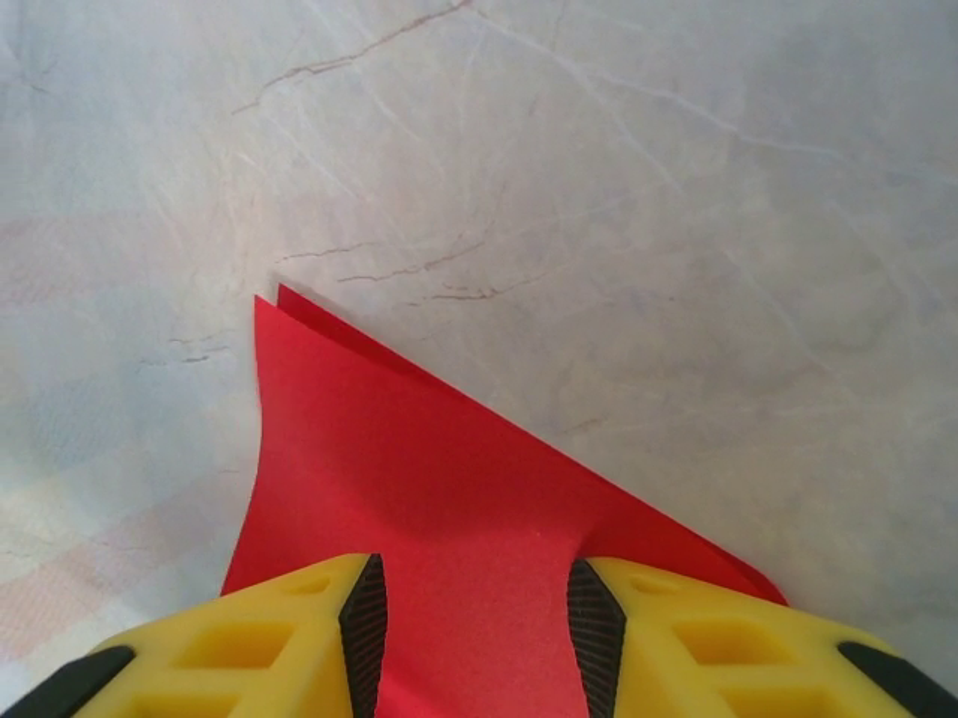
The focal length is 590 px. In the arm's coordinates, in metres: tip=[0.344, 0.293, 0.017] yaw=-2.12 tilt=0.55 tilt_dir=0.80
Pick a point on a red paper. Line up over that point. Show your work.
Red paper: at (383, 462)
Where the gripper would land: (500, 559)
Offset right in the picture: about -0.023 m
Offset up in the picture: about 0.012 m
Picture right, in the arm's axes = (cos(yaw), sin(yaw)) = (cos(-2.12), sin(-2.12)) = (-0.522, -0.853)
Picture up, in the arm's axes = (-sin(yaw), cos(yaw)) = (0.853, -0.522)
Move = offset right * picture right + offset up * picture up = -0.023 * (-0.522, -0.853) + 0.012 * (0.853, -0.522) = (0.022, 0.013) m
Goal = tip + move = (0.344, 0.293) + (0.022, 0.013) = (0.366, 0.306) m
Length of the move = sqrt(0.022^2 + 0.013^2) = 0.026 m
Already lined up (within 0.02 m)? 0.026 >= 0.02, so no
